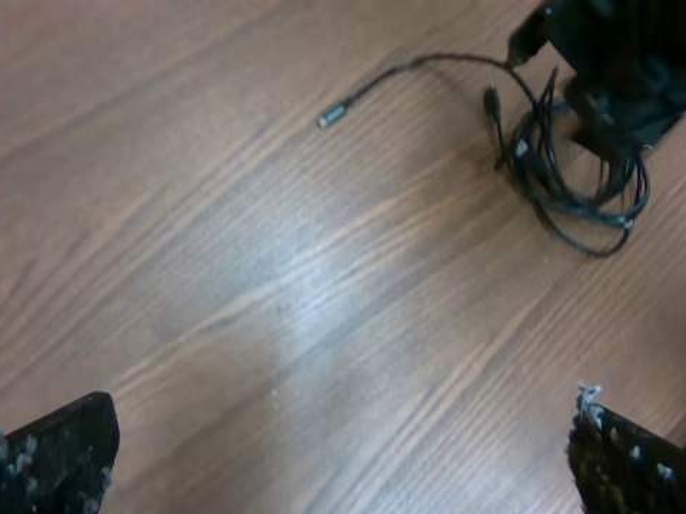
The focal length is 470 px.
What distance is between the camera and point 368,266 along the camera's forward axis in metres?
0.426

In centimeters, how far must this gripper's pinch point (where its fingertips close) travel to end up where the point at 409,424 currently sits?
33.7

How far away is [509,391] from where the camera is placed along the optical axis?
0.426 metres

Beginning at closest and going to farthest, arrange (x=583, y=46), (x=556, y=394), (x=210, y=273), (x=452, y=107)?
(x=583, y=46)
(x=210, y=273)
(x=556, y=394)
(x=452, y=107)

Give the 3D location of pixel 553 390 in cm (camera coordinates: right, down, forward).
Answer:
(19.9, 12.6, 43.3)

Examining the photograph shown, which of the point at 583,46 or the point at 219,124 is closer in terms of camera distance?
the point at 583,46

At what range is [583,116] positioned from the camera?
0.295m

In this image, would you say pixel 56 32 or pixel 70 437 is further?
pixel 56 32

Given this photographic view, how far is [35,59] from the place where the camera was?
41.3 centimetres

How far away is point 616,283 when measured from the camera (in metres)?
0.462

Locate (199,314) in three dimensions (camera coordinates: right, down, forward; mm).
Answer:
(-122, 49, 396)

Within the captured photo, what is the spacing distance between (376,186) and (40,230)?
11.52 inches

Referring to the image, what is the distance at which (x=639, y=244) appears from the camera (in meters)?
0.474

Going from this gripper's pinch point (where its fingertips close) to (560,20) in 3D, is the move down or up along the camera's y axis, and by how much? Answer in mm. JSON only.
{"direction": "up", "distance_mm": 171}

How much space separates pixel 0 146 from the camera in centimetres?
39.6

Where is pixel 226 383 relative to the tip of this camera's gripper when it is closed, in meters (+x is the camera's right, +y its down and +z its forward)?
(-0.098, 0.072, 0.295)

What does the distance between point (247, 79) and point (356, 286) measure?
0.725 ft

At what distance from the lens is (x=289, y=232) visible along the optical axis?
1.380ft

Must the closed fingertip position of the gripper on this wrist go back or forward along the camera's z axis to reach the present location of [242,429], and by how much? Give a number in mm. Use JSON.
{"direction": "forward", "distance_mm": 290}

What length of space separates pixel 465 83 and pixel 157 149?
1.011ft

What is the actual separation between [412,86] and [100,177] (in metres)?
0.304

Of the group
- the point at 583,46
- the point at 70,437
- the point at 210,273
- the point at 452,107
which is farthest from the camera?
the point at 452,107

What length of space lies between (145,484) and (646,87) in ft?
1.443

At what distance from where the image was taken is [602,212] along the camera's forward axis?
0.463 meters

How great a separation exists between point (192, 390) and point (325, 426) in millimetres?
115

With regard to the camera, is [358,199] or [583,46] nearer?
[583,46]

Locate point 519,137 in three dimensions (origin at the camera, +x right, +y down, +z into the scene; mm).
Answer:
(177, -120, 463)
